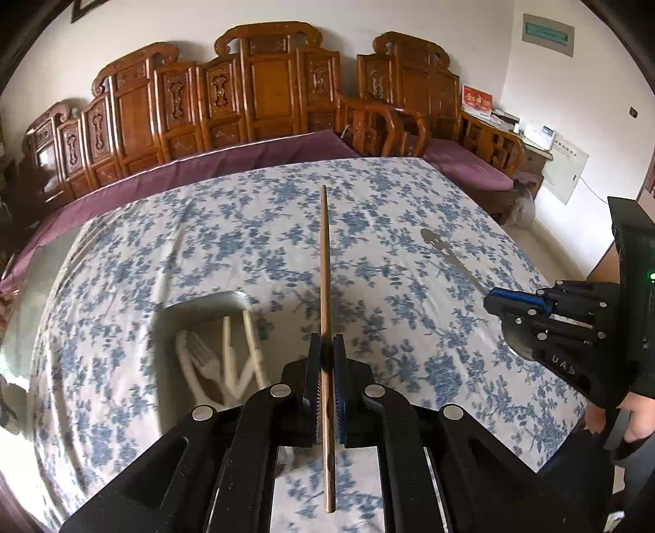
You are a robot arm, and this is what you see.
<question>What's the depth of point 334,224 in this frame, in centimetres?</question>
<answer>That's 45.0 centimetres.</answer>
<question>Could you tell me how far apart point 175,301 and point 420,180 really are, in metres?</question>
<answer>I get 0.620 metres.</answer>
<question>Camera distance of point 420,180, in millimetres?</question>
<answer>Roughly 599 millimetres.</answer>
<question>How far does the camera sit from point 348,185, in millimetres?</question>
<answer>549 millimetres, roughly.</answer>
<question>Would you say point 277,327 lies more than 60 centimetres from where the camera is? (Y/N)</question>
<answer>N</answer>
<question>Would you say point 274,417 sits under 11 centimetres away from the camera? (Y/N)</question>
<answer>Y</answer>
